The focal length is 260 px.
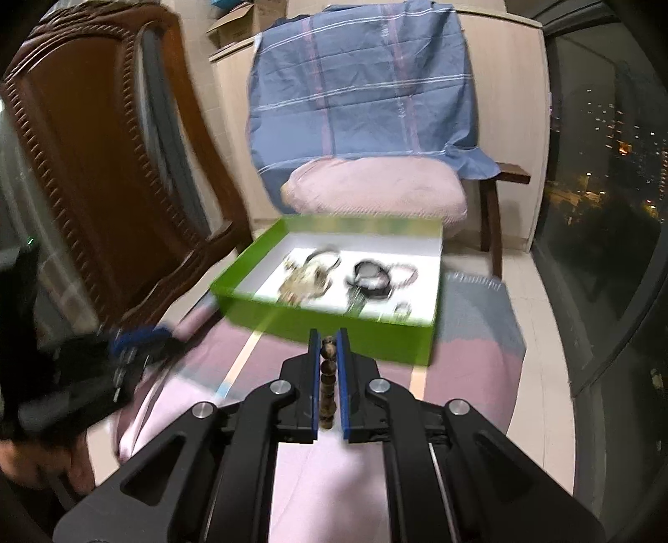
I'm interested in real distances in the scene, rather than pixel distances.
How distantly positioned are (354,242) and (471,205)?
86.6cm

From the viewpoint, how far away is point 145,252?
0.900 ft

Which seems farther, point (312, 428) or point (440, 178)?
point (440, 178)

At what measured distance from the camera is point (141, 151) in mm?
251

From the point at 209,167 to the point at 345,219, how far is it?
0.789ft

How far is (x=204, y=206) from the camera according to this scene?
127.4 cm

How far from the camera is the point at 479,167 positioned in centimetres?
69.4

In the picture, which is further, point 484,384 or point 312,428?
point 484,384

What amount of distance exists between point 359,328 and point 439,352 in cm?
9.8

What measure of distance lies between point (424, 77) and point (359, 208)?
0.75 meters

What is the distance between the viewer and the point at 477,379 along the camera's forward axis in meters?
0.21

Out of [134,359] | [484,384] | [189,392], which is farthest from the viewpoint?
[189,392]

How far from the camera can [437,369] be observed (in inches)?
9.33

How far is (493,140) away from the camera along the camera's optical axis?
78.0 cm

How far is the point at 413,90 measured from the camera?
2.507ft

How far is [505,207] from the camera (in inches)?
36.59

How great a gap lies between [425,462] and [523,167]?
1.19m

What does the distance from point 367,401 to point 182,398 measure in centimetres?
28.7

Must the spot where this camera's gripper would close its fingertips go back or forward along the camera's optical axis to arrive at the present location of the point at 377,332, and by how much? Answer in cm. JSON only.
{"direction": "forward", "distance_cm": 10.4}

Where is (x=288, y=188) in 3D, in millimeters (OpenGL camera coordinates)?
(-92, 185, -546)

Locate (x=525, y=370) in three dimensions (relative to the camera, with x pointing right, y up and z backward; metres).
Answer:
(0.606, -0.304, -0.579)

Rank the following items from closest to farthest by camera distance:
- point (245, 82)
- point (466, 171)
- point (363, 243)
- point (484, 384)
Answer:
point (484, 384) → point (363, 243) → point (466, 171) → point (245, 82)

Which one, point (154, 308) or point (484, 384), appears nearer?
point (484, 384)

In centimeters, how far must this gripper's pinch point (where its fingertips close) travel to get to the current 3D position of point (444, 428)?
7.7

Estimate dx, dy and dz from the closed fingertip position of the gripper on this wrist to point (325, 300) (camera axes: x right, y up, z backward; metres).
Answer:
(-0.007, -0.004, -0.228)

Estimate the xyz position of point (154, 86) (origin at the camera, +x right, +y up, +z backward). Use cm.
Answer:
(-86.5, 91.2, -78.3)

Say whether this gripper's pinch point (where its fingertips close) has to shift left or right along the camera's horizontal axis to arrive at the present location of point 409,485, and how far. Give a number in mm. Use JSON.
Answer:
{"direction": "right", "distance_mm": 16}
